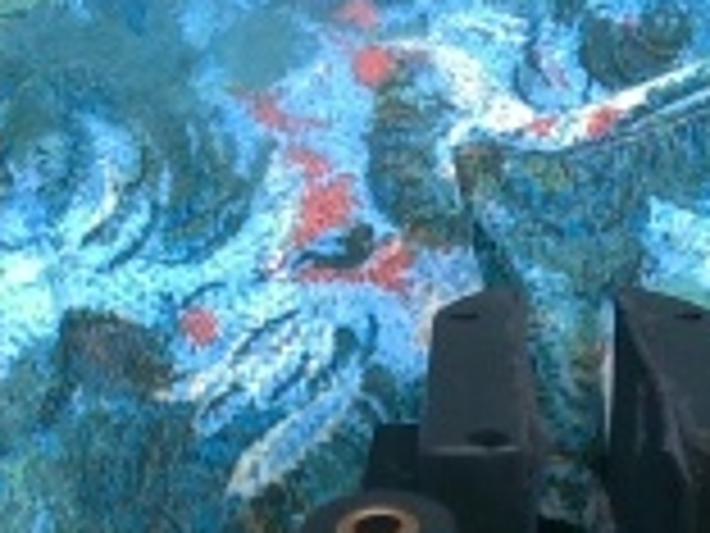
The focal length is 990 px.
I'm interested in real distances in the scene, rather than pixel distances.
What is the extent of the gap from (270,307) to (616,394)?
5.7 centimetres

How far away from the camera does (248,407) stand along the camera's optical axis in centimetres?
12.6

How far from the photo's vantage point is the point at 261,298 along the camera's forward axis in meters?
0.14

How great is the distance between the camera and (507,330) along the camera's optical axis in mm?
95

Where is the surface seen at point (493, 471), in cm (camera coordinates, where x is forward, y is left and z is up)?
(7.6, -1.1, -1.6)

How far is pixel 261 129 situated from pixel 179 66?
19mm

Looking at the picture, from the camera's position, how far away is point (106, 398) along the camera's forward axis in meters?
0.13

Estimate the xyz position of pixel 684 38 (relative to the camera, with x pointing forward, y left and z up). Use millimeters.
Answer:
(169, -58, 40)

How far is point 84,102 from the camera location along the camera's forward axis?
6.25 inches

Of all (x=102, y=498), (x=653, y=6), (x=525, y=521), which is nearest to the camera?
(x=525, y=521)

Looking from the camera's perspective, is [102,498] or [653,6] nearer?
[102,498]

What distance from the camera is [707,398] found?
7.8 cm

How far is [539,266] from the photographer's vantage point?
0.366 ft

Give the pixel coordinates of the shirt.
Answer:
(70,184)

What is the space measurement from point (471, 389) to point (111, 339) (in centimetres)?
6.4

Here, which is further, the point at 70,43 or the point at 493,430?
the point at 70,43

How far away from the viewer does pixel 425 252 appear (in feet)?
0.48

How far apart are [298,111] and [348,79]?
0.035 ft
